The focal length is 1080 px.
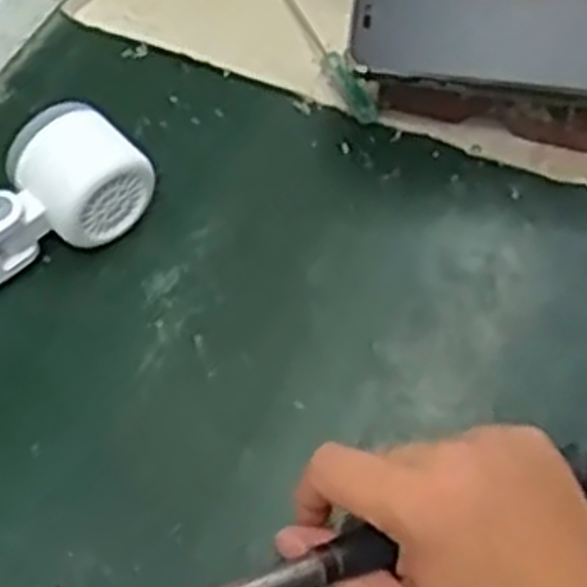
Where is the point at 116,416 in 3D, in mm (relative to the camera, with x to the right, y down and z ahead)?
(-84, 58, 518)

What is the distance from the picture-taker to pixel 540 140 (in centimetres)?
60.1

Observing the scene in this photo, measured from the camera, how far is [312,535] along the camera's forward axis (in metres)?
0.46

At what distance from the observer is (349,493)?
42.5 centimetres

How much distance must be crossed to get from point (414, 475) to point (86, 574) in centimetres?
15.3

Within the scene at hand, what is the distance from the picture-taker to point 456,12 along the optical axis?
23.29 inches

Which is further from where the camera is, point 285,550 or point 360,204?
point 360,204

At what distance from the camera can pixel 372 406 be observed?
51.3 cm

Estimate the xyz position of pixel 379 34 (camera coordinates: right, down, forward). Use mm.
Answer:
(46, -140, 579)

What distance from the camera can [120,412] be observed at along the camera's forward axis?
519 millimetres

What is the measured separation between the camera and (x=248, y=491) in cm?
49.5

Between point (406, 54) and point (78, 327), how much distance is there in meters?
0.23

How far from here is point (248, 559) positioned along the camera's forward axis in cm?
47.2

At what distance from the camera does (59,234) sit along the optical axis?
21.41 inches

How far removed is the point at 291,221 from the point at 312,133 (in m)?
0.06

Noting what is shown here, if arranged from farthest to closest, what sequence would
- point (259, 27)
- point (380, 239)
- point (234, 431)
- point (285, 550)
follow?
point (259, 27), point (380, 239), point (234, 431), point (285, 550)

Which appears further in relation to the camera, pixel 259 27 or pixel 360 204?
pixel 259 27

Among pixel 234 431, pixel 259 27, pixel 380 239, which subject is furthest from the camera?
pixel 259 27

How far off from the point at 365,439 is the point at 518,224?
0.512 ft

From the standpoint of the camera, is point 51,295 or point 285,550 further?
point 51,295

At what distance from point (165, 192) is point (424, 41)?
16.4 cm

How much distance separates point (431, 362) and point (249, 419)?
0.302ft

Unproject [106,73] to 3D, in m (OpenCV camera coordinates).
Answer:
(-0.110, -0.130, 0.634)
